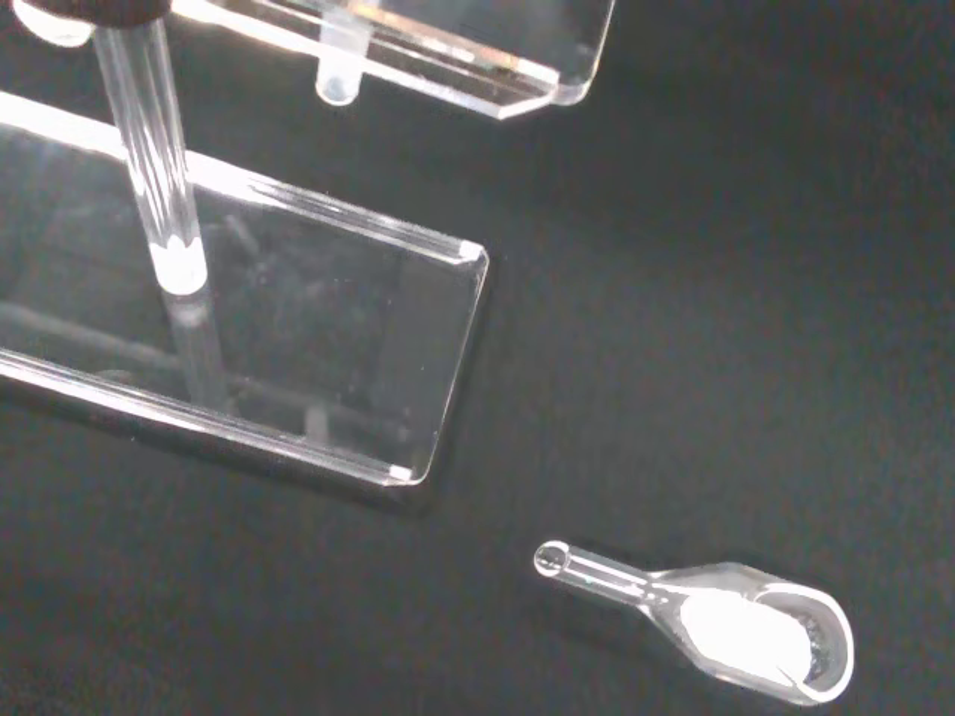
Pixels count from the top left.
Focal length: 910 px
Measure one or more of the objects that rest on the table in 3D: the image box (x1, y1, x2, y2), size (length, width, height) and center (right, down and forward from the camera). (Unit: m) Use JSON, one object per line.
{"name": "clear glass scoop", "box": [534, 541, 854, 706], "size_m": [0.104, 0.032, 0.023], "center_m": [0.070, 0.082, 0.294]}

